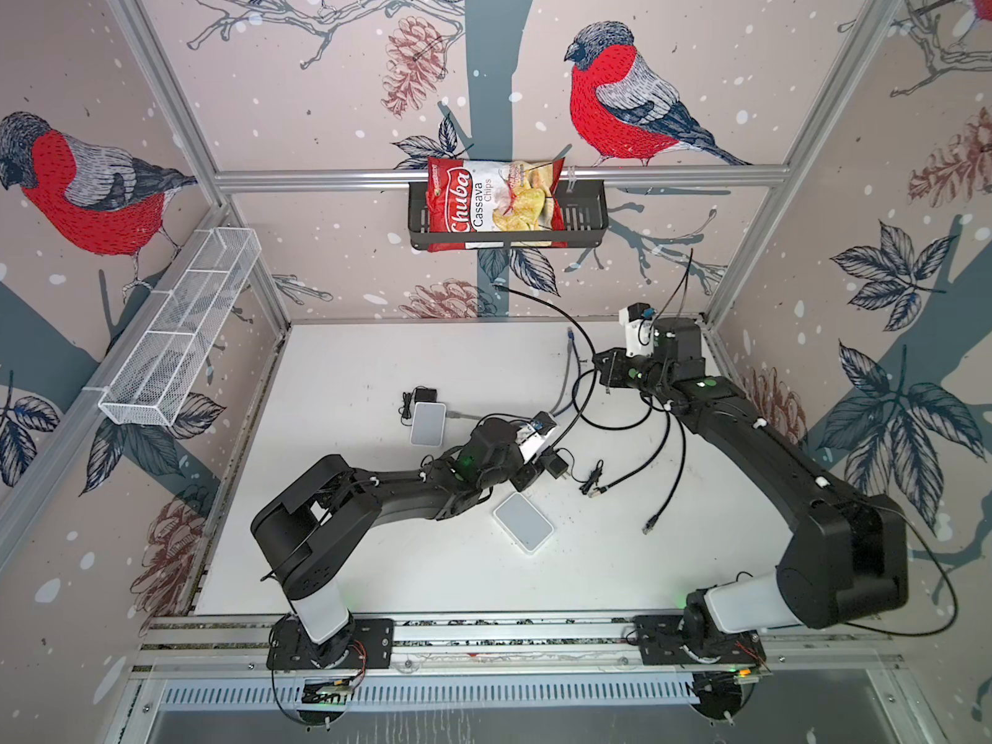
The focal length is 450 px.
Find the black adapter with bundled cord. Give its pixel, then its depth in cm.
(420, 394), 105.1 cm
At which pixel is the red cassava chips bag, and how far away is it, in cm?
(464, 194), 90.7 cm
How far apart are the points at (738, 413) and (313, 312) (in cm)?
108.1
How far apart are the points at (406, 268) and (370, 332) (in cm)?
20.5
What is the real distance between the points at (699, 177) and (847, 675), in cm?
94.6
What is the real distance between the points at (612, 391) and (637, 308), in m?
0.367
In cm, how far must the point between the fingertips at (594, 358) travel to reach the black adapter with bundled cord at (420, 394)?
40.9
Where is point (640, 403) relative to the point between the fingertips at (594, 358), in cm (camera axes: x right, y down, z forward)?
5.4, 7.6, -9.8
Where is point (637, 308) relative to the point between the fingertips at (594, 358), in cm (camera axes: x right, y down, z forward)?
4.6, -8.6, -10.0
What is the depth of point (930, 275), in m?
0.667
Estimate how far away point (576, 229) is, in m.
0.965
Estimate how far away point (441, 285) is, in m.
1.217
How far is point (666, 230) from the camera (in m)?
1.101
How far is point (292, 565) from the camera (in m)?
0.451
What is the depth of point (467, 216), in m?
0.911
